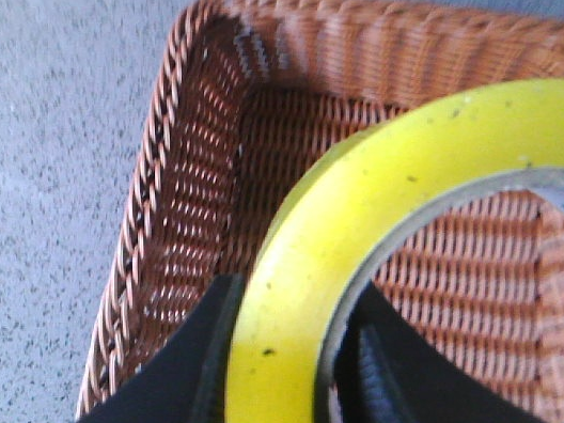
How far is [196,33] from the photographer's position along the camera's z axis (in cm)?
27.5

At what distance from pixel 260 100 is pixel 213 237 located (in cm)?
8.9

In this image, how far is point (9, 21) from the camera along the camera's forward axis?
351 millimetres

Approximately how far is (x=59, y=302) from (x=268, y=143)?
0.498 feet

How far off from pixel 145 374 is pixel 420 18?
0.246 meters

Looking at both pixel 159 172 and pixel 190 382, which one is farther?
pixel 159 172

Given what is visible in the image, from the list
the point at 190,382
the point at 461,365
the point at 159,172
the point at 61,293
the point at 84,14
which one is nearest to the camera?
the point at 190,382

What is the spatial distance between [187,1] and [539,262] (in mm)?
272

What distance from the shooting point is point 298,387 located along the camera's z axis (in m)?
0.088

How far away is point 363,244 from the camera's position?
0.085 m

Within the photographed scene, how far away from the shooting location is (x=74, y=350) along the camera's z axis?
309 mm

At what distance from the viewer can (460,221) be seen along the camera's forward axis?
297mm

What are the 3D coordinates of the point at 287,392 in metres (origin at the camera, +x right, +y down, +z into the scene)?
(0.001, 0.029, 0.089)

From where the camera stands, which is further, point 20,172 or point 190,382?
point 20,172

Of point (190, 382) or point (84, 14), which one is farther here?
point (84, 14)

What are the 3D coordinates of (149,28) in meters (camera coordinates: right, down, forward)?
(-0.088, -0.122, 0.345)

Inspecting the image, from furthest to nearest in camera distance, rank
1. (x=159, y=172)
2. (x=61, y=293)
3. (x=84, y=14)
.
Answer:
1. (x=84, y=14)
2. (x=61, y=293)
3. (x=159, y=172)

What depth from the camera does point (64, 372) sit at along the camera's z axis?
30.8cm

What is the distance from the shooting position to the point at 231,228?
30.7 cm

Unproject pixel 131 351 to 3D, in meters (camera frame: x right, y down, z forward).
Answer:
(-0.069, 0.064, 0.252)

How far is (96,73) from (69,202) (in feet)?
0.281

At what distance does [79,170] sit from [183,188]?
0.089m

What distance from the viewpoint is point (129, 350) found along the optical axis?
0.820 ft
